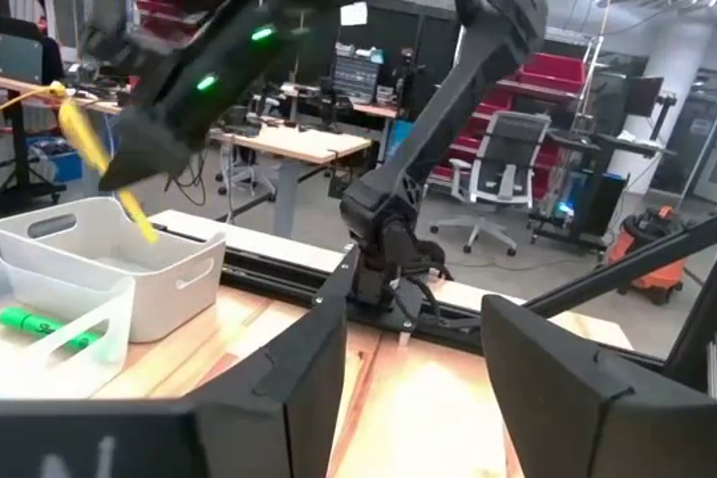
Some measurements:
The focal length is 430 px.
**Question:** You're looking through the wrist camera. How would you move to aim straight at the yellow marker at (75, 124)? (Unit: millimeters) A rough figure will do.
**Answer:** left: 261 millimeters and up: 28 millimeters

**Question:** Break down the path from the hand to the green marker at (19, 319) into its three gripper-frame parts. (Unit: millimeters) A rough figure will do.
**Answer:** left: 340 millimeters, down: 144 millimeters and forward: 245 millimeters

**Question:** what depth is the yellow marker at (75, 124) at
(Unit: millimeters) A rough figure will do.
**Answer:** about 351 millimeters

